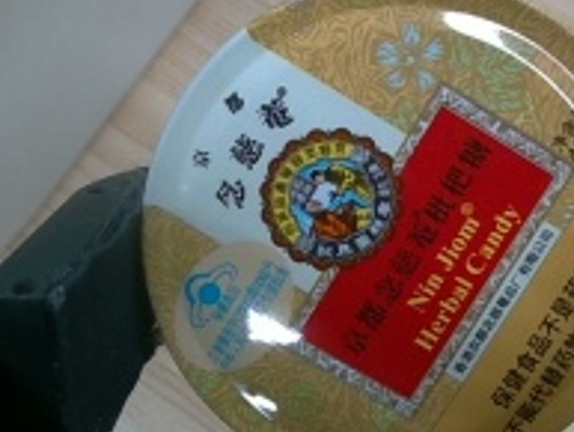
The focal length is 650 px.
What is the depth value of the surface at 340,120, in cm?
7.1
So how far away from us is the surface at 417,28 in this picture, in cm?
6.8
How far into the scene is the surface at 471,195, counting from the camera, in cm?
7.1
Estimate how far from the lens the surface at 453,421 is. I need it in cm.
7.6
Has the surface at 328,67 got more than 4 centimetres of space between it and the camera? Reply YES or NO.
YES
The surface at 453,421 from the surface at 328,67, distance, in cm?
4.4
